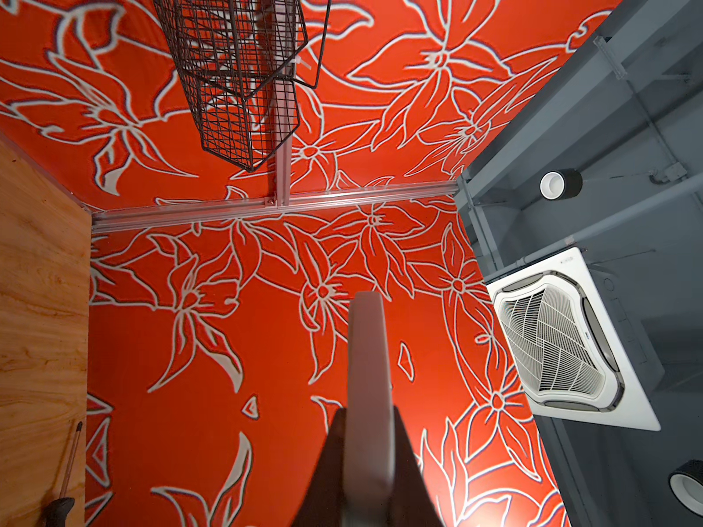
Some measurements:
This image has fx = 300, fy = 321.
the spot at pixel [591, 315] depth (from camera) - 5.5 ft
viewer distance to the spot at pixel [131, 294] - 2.2 ft
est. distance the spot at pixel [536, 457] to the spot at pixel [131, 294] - 3.4 ft
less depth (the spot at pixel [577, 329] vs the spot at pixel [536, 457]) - The spot at pixel [536, 457]
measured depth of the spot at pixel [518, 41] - 1.6 ft
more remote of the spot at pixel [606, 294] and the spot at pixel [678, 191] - The spot at pixel [606, 294]
